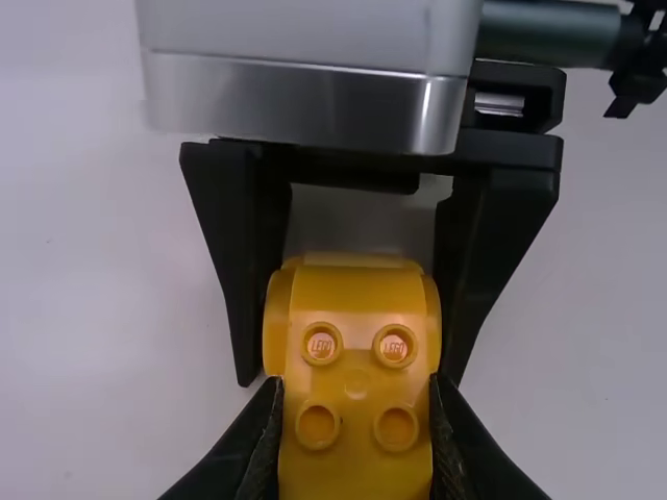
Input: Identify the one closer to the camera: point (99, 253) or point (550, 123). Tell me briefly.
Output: Point (550, 123) is closer to the camera.
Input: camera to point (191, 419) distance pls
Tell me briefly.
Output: Close to 14 cm.
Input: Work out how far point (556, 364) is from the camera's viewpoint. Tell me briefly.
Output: 15 cm from the camera.
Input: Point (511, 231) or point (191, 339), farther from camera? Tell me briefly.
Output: Probably point (191, 339).
